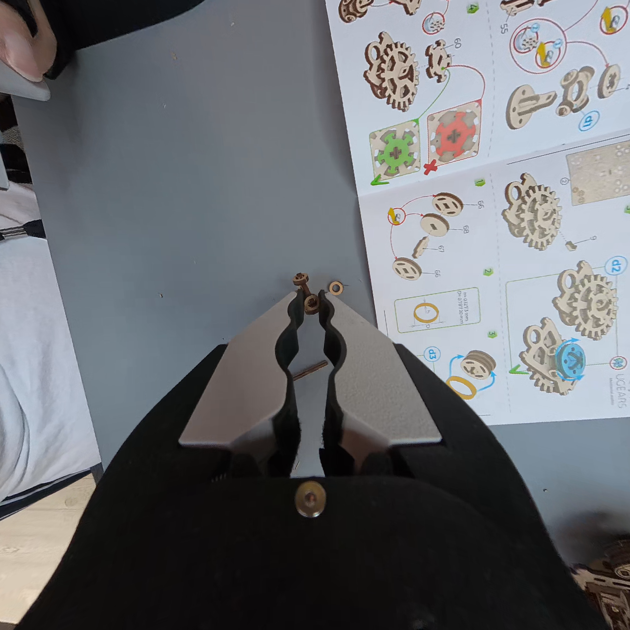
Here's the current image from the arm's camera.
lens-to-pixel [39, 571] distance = 1392 mm
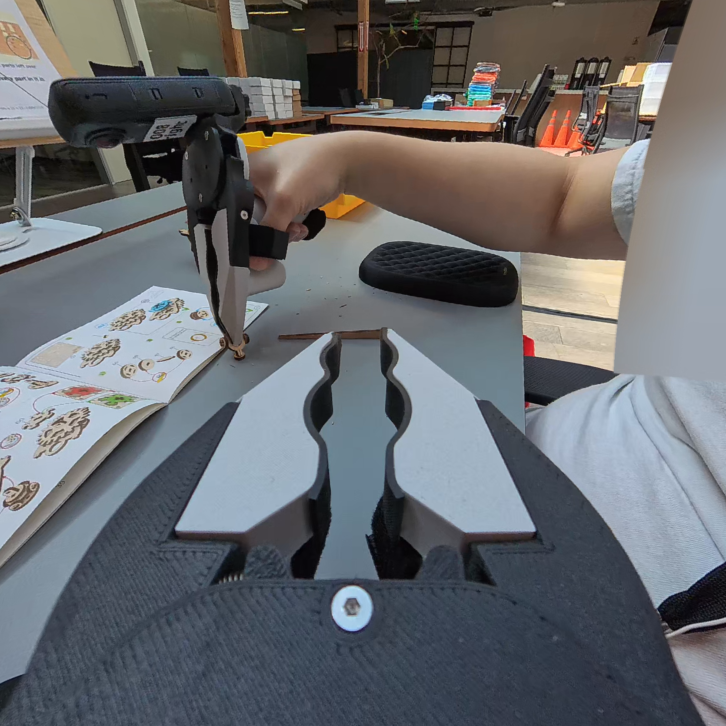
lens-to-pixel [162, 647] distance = 46 mm
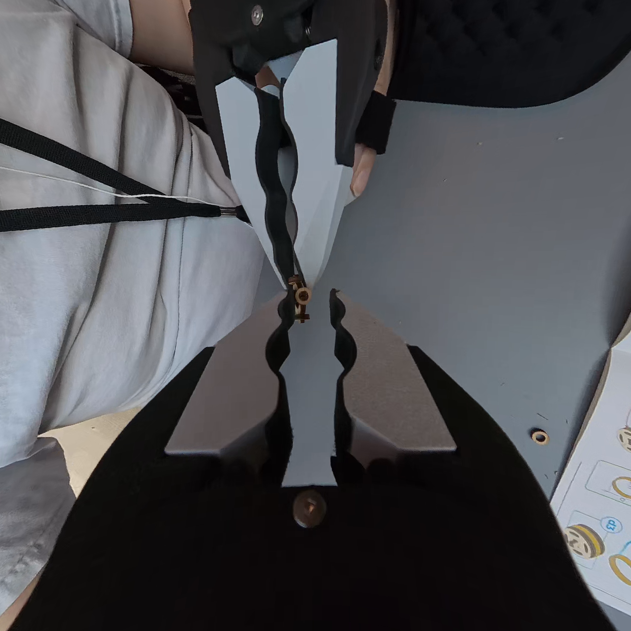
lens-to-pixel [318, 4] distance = 101 mm
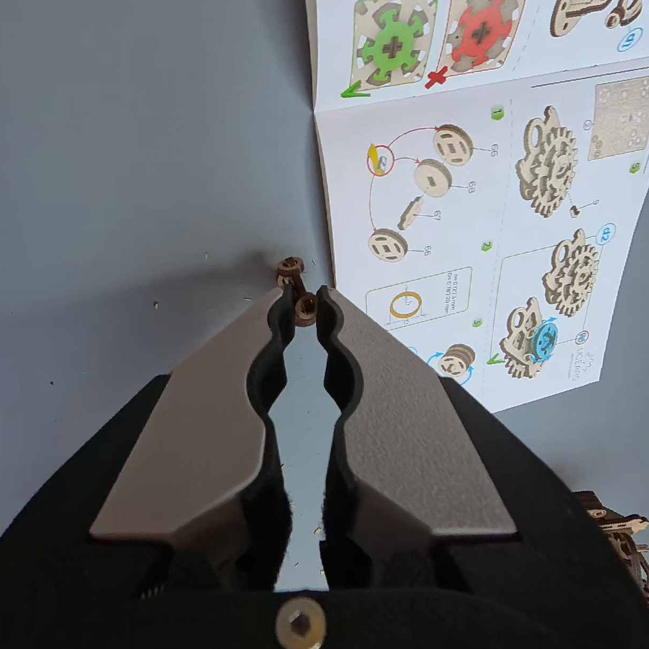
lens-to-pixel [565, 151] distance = 169 mm
